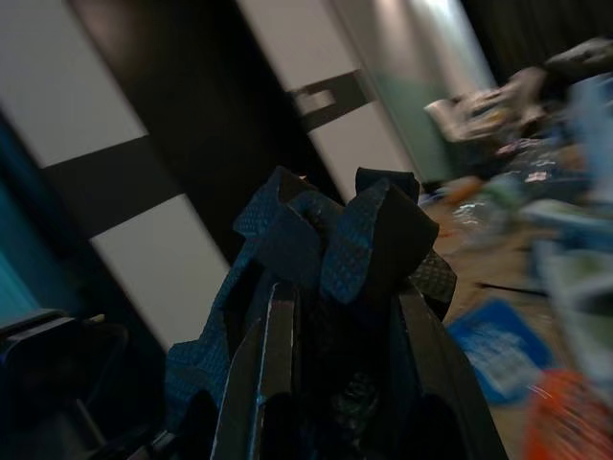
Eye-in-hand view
> What's the z-distance of the spot at [400, 242] from the camera in meters?
roughly 0.088 metres
> Measured from the camera, is the spot at [429, 270] farther than the spot at [408, 344]? Return a boolean.
true
> Would the dark blue cloth at [330, 249] be more than 0.22 metres from the camera in this shot? Return a boolean.
false
> I need to know which is nearer the camera, the spot at [230, 304] or the spot at [304, 298].
the spot at [304, 298]
> What's the camera's distance to the spot at [392, 326] in meters?
roughly 0.082 metres
